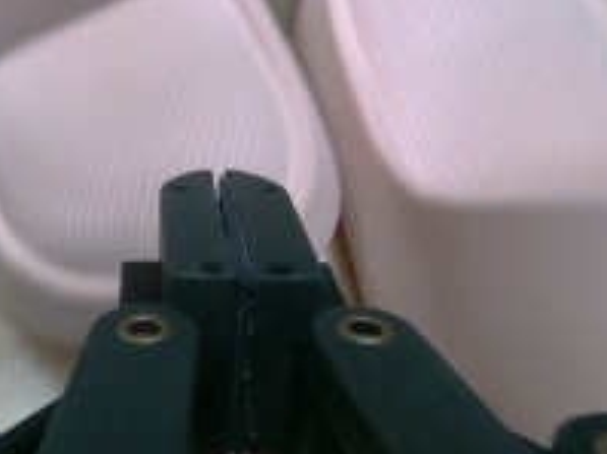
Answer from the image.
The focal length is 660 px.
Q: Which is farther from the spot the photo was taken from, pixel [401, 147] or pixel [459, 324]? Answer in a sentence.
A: Looking at pixel [401, 147] and pixel [459, 324], the one further back is pixel [401, 147].
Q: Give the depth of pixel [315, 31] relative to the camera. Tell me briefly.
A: In camera coordinates, pixel [315, 31] has a depth of 197 millimeters.
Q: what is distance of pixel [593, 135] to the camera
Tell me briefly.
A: The image puts pixel [593, 135] at a depth of 185 millimeters.
